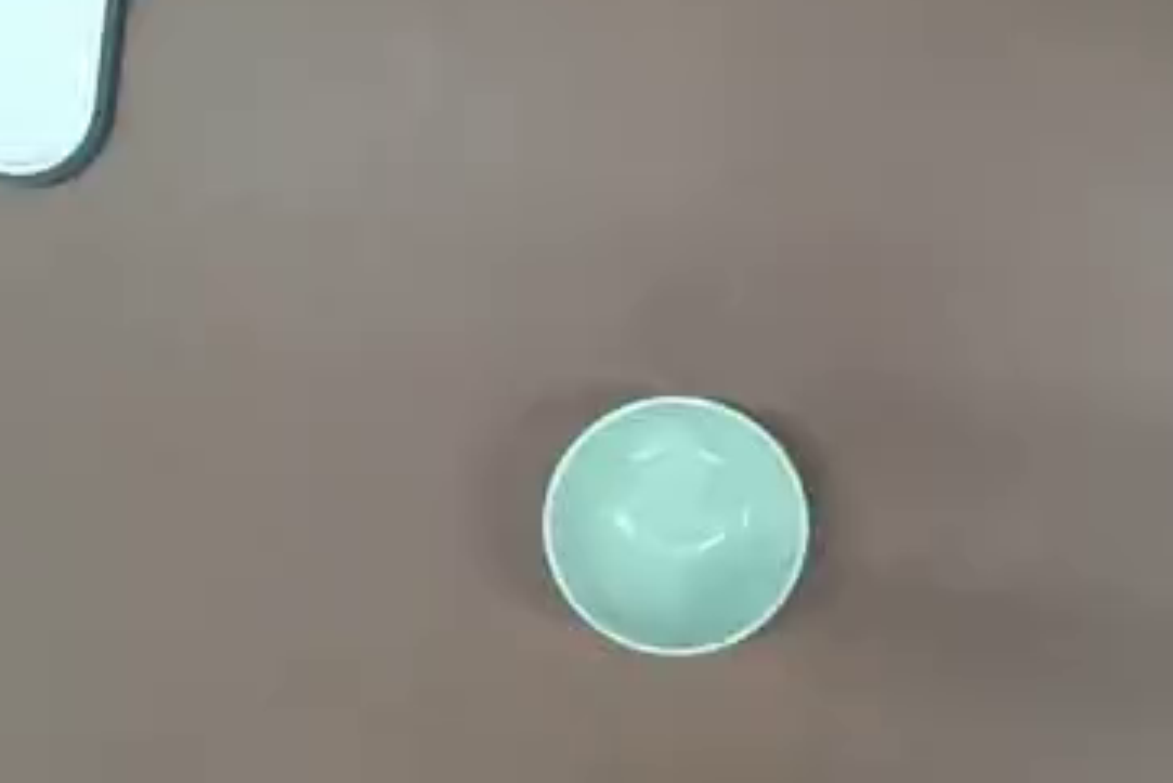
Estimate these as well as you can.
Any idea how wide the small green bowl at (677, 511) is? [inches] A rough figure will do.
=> Approximately 5 inches
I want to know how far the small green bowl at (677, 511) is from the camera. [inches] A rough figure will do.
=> Approximately 25 inches
